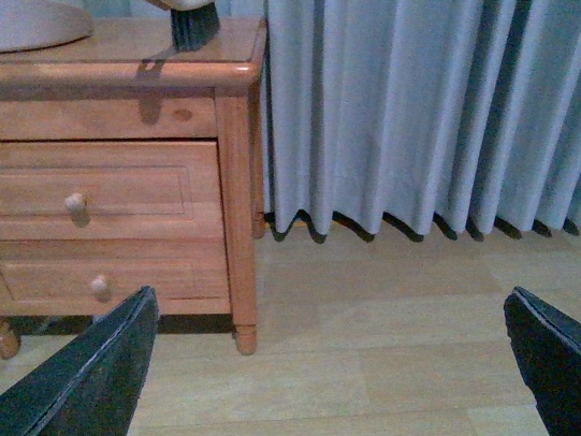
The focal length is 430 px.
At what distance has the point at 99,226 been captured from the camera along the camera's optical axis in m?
0.58

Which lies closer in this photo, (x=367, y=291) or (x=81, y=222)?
(x=81, y=222)

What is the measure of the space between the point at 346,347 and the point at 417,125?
0.47 meters

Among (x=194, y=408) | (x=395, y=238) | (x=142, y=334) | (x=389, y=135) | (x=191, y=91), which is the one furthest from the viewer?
(x=395, y=238)

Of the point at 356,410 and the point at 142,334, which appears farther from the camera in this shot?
the point at 356,410

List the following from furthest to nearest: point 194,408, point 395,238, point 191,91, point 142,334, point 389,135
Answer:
point 395,238 → point 389,135 → point 194,408 → point 191,91 → point 142,334

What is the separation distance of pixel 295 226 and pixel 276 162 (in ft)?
1.03

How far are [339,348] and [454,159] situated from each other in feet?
1.53

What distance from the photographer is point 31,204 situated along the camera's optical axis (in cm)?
56.2

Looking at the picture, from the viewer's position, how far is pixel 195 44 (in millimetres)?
540

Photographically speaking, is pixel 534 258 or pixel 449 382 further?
pixel 534 258

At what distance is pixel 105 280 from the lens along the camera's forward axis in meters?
0.64

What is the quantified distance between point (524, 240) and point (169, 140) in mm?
949

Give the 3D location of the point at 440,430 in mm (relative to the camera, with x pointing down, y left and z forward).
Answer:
(328, -233, 664)

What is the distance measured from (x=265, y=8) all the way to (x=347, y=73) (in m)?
0.19

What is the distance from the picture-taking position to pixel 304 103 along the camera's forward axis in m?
0.85

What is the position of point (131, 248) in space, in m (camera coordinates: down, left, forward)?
(0.043, 0.224, 0.605)

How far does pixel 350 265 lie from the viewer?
3.345ft

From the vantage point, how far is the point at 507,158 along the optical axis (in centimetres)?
90.3

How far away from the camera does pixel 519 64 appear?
2.623 ft

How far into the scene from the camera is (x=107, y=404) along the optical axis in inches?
3.19

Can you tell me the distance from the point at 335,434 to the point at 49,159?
0.56m

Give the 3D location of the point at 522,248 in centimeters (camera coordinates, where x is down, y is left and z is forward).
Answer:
(7.6, -58.1, 106.3)
